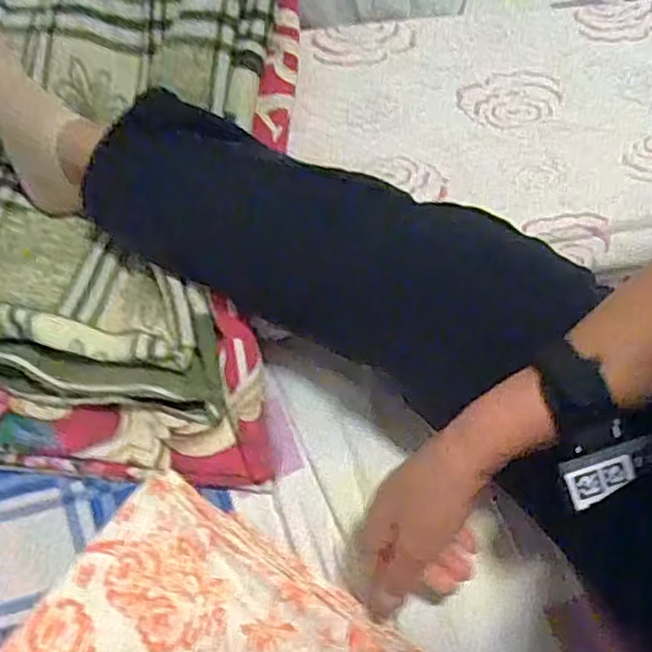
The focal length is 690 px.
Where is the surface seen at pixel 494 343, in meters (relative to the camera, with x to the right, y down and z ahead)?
(0.125, 0.013, 0.499)

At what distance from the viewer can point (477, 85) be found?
0.659 meters

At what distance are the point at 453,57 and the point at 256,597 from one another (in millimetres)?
511

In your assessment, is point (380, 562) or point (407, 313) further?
point (407, 313)

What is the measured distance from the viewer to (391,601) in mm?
427

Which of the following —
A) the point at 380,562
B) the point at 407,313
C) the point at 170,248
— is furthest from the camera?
the point at 170,248

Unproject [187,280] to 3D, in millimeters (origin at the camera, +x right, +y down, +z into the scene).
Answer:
(-109, -35, 598)

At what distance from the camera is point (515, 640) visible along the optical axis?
0.465 meters

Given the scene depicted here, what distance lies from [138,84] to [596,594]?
61.1 centimetres

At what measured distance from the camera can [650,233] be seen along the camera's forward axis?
1.802ft

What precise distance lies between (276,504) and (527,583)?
0.201m

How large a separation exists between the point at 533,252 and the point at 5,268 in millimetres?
449

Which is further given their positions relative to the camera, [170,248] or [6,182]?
[6,182]

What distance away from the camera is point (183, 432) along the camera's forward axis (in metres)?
0.575

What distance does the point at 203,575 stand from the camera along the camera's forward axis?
49.6cm

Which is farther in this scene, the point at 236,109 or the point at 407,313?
the point at 236,109

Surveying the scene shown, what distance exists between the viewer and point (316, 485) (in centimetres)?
53.8

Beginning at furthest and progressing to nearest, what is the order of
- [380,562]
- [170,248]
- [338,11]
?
[338,11] > [170,248] > [380,562]

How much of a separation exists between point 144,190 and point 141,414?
0.181 m

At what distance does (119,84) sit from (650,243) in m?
0.514

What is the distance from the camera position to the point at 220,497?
554 mm

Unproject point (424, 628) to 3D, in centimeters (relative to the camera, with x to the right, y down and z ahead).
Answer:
(7.0, 21.5, 47.0)

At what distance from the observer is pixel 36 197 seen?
27.04 inches
